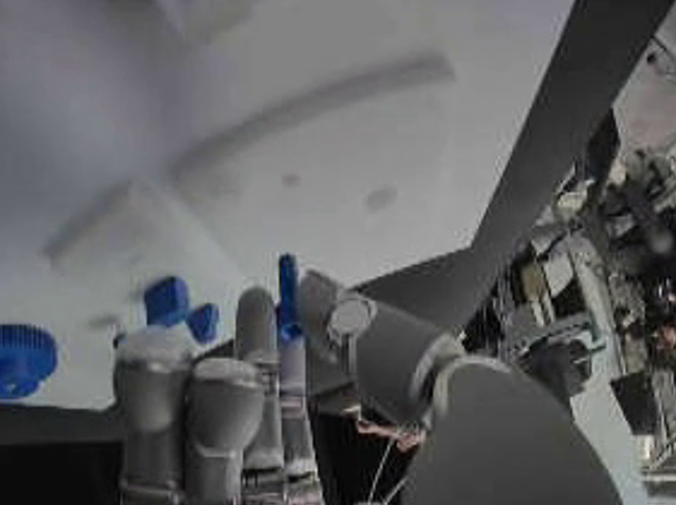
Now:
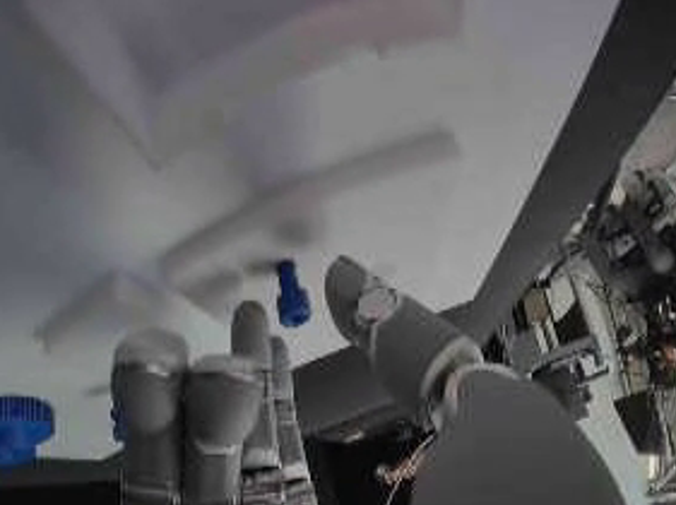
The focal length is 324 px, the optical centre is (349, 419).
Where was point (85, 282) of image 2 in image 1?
[99, 189]
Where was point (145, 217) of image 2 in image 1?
[163, 120]
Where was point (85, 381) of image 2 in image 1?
[89, 311]
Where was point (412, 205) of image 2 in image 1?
[413, 126]
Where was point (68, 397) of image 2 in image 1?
[72, 330]
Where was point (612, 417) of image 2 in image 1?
[609, 395]
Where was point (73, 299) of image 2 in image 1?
[85, 208]
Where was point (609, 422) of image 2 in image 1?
[606, 399]
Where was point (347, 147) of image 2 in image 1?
[354, 61]
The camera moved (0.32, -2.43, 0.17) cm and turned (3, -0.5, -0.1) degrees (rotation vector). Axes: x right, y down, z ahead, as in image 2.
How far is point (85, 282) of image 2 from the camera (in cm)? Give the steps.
Same point in image 1: (99, 189)
Lens distortion: too large to triangulate
Depth ≈ 8.9 cm
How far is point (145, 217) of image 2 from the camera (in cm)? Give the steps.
Same point in image 1: (163, 120)
Lens distortion: too large to triangulate
Depth ≈ 8.1 cm
